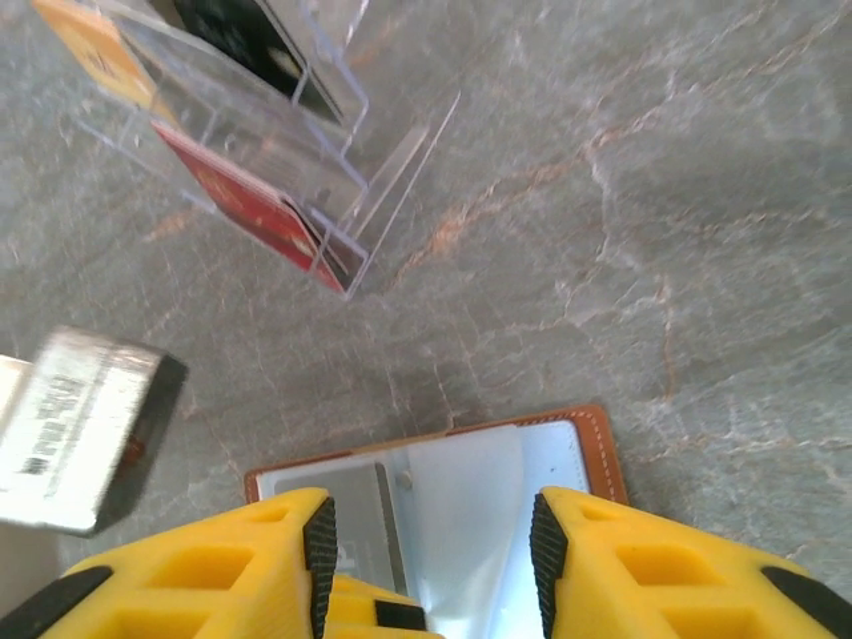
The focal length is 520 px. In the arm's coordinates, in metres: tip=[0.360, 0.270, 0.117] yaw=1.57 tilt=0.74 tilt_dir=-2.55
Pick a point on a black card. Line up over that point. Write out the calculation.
Black card: at (241, 32)
Spot straight below the gripper: (557, 455)
Error right in the image ~ -0.073 m
Error up in the image ~ 0.129 m
Image right, in the arm's axes = (cos(yaw), sin(yaw)) = (cos(1.57), sin(1.57)) = (0.001, 1.000)
Image up, in the arm's axes = (-sin(yaw), cos(yaw)) = (-1.000, 0.001)
Move = error right * image right + error up * image up = -0.073 * (0.001, 1.000) + 0.129 * (-1.000, 0.001) = (-0.129, -0.073) m
Goal = tip + move = (0.360, 0.270) + (-0.129, -0.073) = (0.231, 0.197) m
Distance to move = sqrt((-0.129)**2 + (-0.073)**2) = 0.148 m
Already lined up (within 0.02 m)? 0.148 >= 0.02, so no
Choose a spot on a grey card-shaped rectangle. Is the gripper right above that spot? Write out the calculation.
Grey card-shaped rectangle: at (353, 511)
Spot straight below the gripper: (557, 455)
Error right in the image ~ -0.080 m
Error up in the image ~ -0.026 m
Image right, in the arm's axes = (cos(yaw), sin(yaw)) = (cos(1.57), sin(1.57)) = (0.001, 1.000)
Image up, in the arm's axes = (-sin(yaw), cos(yaw)) = (-1.000, 0.001)
Move = error right * image right + error up * image up = -0.080 * (0.001, 1.000) + (-0.026) * (-1.000, 0.001) = (0.026, -0.080) m
Goal = tip + move = (0.360, 0.270) + (0.026, -0.080) = (0.386, 0.190) m
Distance to move = sqrt(0.026**2 + (-0.080)**2) = 0.084 m
Lined up (within 0.02 m)? 0.084 >= 0.02, so no
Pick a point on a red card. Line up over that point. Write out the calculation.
Red card: at (246, 205)
Spot straight below the gripper: (557, 455)
Error right in the image ~ -0.119 m
Error up in the image ~ 0.097 m
Image right, in the arm's axes = (cos(yaw), sin(yaw)) = (cos(1.57), sin(1.57)) = (0.001, 1.000)
Image up, in the arm's axes = (-sin(yaw), cos(yaw)) = (-1.000, 0.001)
Move = error right * image right + error up * image up = -0.119 * (0.001, 1.000) + 0.097 * (-1.000, 0.001) = (-0.097, -0.119) m
Goal = tip + move = (0.360, 0.270) + (-0.097, -0.119) = (0.263, 0.151) m
Distance to move = sqrt((-0.097)**2 + (-0.119)**2) = 0.154 m
Already lined up (within 0.02 m)? 0.154 >= 0.02, so no
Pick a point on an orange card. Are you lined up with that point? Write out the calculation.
Orange card: at (87, 40)
Spot straight below the gripper: (557, 455)
Error right in the image ~ -0.186 m
Error up in the image ~ 0.173 m
Image right, in the arm's axes = (cos(yaw), sin(yaw)) = (cos(1.57), sin(1.57)) = (0.001, 1.000)
Image up, in the arm's axes = (-sin(yaw), cos(yaw)) = (-1.000, 0.001)
Move = error right * image right + error up * image up = -0.186 * (0.001, 1.000) + 0.173 * (-1.000, 0.001) = (-0.173, -0.186) m
Goal = tip + move = (0.360, 0.270) + (-0.173, -0.186) = (0.187, 0.084) m
Distance to move = sqrt((-0.173)**2 + (-0.186)**2) = 0.254 m
Lined up (within 0.02 m)? 0.254 >= 0.02, so no
